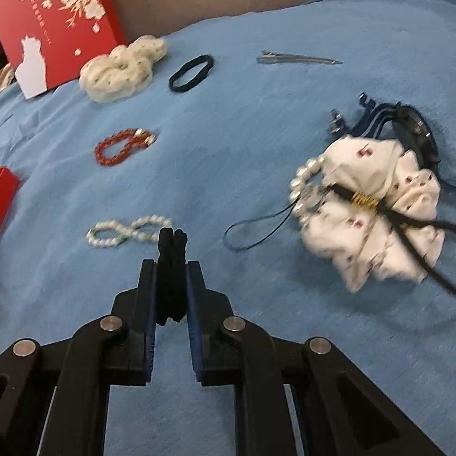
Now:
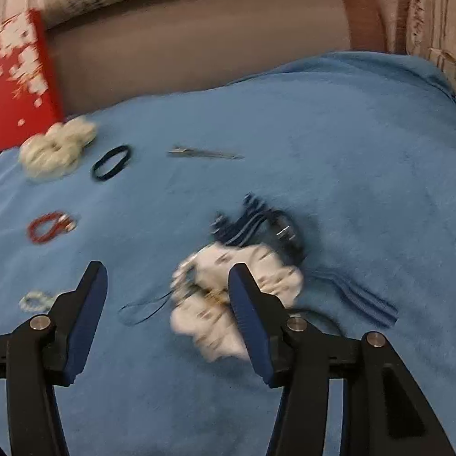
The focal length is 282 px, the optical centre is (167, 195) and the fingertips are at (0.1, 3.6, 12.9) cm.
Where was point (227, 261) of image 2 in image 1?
[370, 154]
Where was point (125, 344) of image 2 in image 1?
[237, 276]
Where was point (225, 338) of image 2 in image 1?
[388, 250]
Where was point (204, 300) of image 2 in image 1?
[347, 205]
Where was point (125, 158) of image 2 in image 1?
[206, 67]
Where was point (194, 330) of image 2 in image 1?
[342, 243]
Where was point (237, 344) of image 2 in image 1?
[403, 259]
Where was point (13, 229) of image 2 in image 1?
[77, 155]
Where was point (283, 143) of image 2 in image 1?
[381, 51]
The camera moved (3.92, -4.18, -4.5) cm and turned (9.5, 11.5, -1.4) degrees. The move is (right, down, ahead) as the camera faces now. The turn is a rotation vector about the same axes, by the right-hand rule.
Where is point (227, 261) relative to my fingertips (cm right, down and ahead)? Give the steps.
In image 1: (370, 154)
Lens distortion: too large to triangulate
Estimated depth ≈ 18.2 cm
Right of the camera ≈ 4.0 cm
Down from the camera ≈ 4.4 cm
From the fingertips = (right, down, depth) - fingertips = (4.0, 4.4, 18.2) - (0.1, 3.6, 12.9) = (3.9, 0.8, 5.3) cm
Between the fingers? no
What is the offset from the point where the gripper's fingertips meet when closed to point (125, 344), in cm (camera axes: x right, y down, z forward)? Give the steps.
In image 1: (237, 276)
Lens distortion: too large to triangulate
Estimated depth ≈ 19.6 cm
Right of the camera ≈ -3.3 cm
Down from the camera ≈ 11.7 cm
From the fingertips = (right, down, depth) - fingertips = (-3.3, 11.7, 19.6) - (0.1, 3.6, 12.9) = (-3.4, 8.1, 6.7) cm
Between the fingers? no
